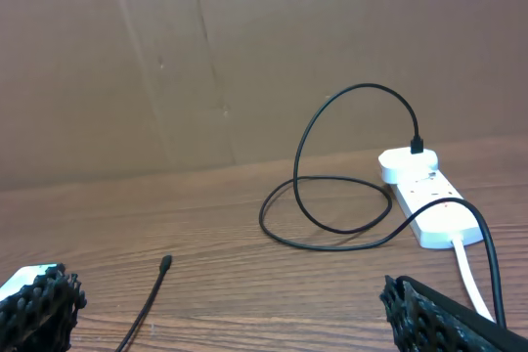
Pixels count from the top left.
What's the lateral misalignment of the white plug adapter relative to the jaws?

Right by 22.9 cm.

